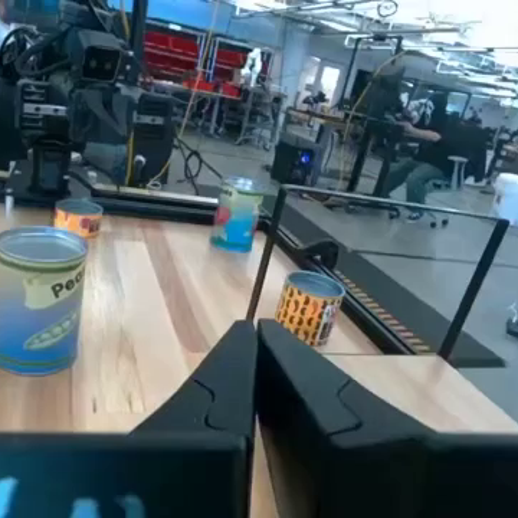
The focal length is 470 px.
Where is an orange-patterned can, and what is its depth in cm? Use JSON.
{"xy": [312, 292], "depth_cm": 47.6}
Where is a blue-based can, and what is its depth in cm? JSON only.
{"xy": [41, 251], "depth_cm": 34.1}
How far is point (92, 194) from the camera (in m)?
0.767
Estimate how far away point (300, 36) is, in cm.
414.0
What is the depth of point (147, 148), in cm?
60.3
